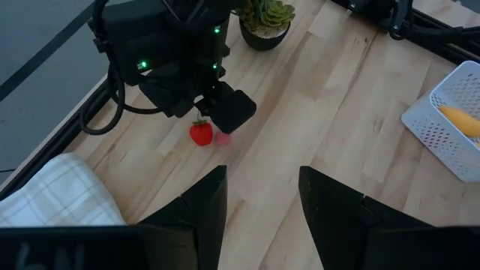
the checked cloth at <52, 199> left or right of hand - left
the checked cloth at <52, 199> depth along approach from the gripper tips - 0.191 metres
